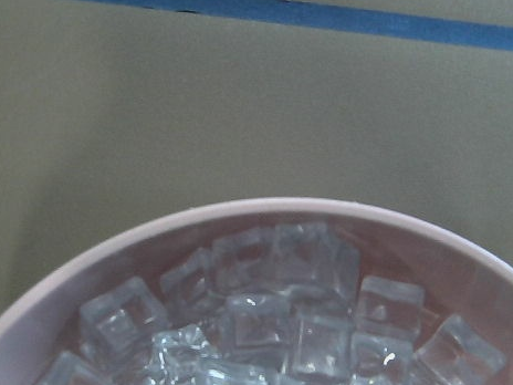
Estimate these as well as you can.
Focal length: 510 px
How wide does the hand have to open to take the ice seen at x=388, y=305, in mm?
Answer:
23 mm.
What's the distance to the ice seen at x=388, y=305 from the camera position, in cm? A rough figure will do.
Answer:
18 cm.
